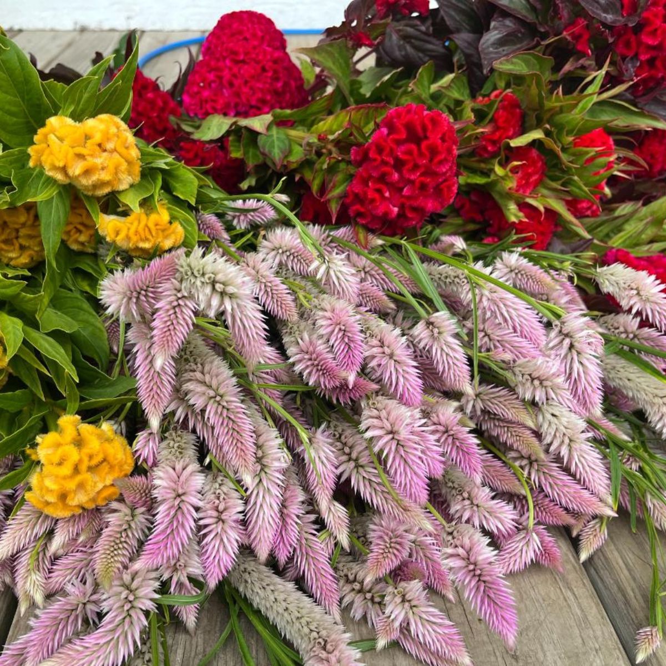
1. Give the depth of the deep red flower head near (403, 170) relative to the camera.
74.8 cm
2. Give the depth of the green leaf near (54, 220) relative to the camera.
63.0 cm
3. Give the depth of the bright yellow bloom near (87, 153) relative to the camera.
62.2 cm
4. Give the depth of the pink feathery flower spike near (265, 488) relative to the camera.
62.3 cm
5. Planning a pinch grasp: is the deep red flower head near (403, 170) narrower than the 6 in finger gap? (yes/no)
yes
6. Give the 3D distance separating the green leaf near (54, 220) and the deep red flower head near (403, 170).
28.0 cm
